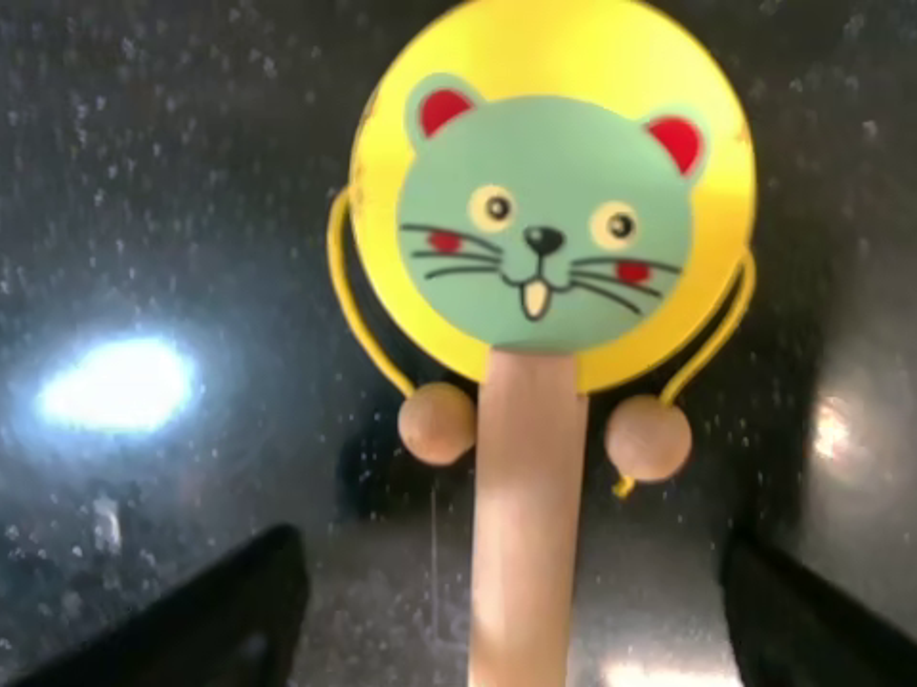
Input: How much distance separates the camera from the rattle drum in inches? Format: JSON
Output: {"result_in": 3}
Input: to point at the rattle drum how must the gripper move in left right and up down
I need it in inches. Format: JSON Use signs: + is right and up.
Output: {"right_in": 0, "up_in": 2}
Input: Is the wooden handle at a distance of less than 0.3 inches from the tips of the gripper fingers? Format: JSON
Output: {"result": false}
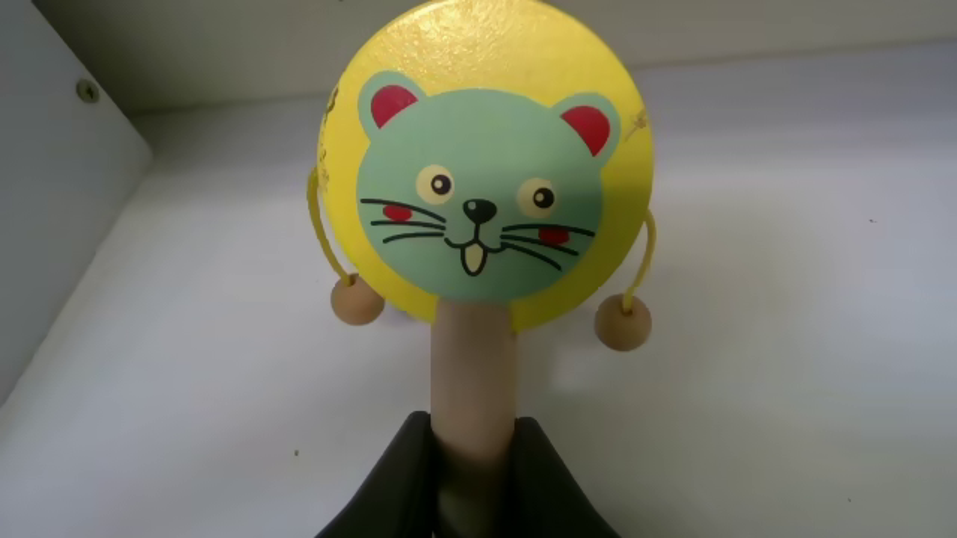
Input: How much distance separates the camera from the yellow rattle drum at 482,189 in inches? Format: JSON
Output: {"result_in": 3}
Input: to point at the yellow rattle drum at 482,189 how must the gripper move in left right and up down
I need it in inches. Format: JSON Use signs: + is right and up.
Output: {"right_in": 0, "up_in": 2}
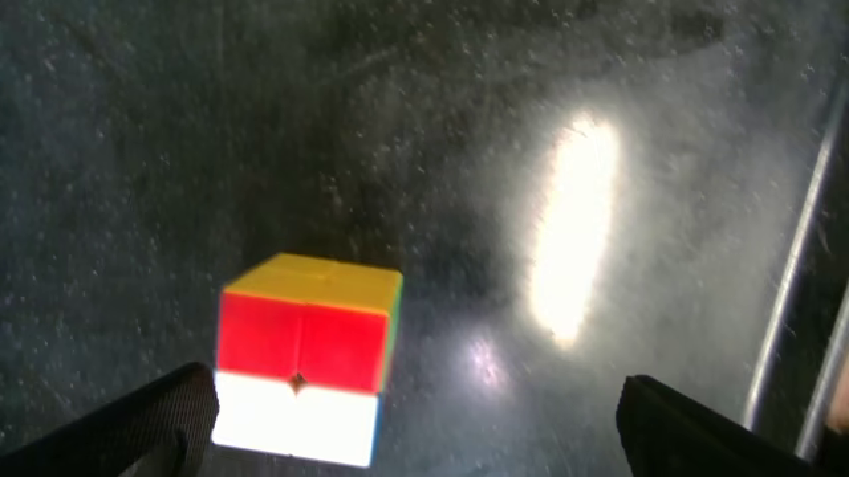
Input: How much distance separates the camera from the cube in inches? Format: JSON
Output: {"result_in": 5}
